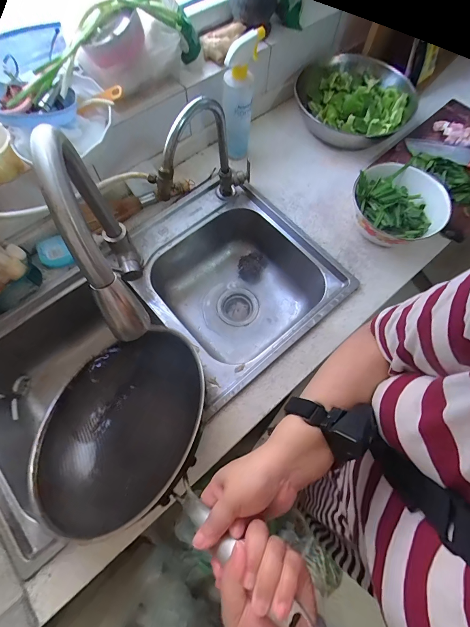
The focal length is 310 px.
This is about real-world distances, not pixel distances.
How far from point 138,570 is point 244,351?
0.700m

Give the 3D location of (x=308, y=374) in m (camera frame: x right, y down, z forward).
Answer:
(0.144, 0.119, 0.608)

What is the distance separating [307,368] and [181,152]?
649 millimetres

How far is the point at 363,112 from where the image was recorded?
36.51 inches

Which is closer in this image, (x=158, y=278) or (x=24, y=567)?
(x=24, y=567)

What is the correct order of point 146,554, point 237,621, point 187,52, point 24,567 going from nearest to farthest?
1. point 237,621
2. point 24,567
3. point 187,52
4. point 146,554

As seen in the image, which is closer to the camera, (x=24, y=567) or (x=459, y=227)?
(x=24, y=567)

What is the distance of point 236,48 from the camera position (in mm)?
585

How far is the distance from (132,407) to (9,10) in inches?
39.28

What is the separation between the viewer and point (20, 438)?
0.636 metres

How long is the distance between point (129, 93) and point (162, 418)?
2.202 feet

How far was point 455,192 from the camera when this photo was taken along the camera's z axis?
724 mm

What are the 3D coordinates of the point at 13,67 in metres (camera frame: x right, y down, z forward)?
(-0.389, -0.432, 0.547)

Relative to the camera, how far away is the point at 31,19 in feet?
2.518

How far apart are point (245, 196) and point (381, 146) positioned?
397 millimetres

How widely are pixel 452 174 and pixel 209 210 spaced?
1.942ft

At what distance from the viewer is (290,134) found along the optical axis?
0.861 meters

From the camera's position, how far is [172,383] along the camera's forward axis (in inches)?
24.85

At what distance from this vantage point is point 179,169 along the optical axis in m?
0.794

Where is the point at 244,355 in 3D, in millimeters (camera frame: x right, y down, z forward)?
(25, 105, 783)

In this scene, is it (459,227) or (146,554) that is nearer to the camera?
(459,227)

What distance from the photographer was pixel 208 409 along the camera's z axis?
0.561 metres

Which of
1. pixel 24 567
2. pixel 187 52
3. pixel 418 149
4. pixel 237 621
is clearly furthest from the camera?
pixel 418 149
